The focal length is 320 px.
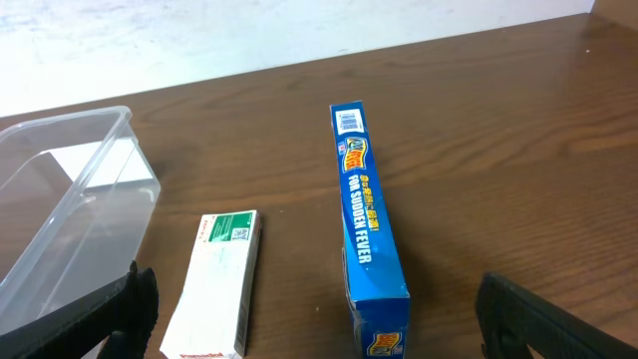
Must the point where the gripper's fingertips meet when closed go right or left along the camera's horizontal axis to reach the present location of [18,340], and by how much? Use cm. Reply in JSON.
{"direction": "left", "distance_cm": 5.2}

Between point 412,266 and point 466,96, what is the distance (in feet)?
0.919

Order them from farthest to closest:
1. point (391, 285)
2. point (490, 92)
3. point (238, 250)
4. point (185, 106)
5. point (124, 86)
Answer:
point (124, 86) > point (185, 106) > point (490, 92) > point (238, 250) > point (391, 285)

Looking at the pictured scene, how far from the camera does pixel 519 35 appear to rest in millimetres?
550

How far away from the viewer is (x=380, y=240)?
0.516ft

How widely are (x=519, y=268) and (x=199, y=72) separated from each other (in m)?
0.561

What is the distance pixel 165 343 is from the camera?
0.212 m

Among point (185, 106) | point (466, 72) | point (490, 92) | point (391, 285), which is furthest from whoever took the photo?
point (185, 106)

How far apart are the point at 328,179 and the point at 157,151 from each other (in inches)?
9.76

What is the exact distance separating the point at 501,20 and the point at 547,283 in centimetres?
53.0

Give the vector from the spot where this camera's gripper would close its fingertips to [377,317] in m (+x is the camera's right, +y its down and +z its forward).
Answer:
(0.029, 0.030, 0.056)

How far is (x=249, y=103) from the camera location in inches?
19.63

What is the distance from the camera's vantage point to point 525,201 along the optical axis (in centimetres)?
28.8

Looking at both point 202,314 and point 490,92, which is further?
point 490,92

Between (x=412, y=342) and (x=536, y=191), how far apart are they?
187mm

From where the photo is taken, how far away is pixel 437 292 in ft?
0.782

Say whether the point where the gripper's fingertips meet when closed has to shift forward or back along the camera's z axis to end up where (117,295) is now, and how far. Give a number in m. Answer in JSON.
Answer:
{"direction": "back", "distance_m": 0.018}

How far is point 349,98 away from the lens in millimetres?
468

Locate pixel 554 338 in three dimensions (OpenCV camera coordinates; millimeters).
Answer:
(49, 33, 66)

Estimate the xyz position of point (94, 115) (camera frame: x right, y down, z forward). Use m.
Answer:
(-0.230, -0.065, 0.332)

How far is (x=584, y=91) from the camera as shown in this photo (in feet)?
1.318

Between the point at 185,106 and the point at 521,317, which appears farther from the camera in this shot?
the point at 185,106

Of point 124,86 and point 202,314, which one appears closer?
point 202,314

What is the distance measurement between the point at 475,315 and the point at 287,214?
17.7 cm

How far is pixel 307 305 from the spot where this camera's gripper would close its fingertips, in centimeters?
16.3

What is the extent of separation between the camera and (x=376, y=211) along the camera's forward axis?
0.170m

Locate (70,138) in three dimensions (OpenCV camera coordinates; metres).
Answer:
(-0.267, -0.043, 0.347)
